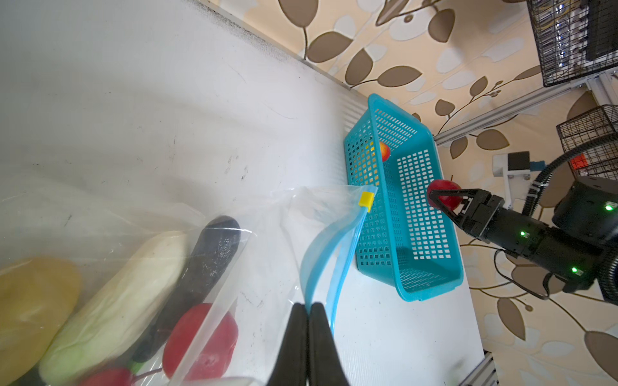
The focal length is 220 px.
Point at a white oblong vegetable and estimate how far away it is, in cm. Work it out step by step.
Location: (110, 322)
Opposite edges: (98, 291), (141, 333)
Size in the image = sqrt((141 - 98)^2 + (333 - 291)^2) = 60 px
Physical size: about 5.1 cm
Distance = focal length * physical size / size in the image = 220 * 5.1 / 60 = 18.7 cm
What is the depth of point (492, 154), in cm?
76.7
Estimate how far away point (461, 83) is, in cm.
61.9
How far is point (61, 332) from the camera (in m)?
0.170
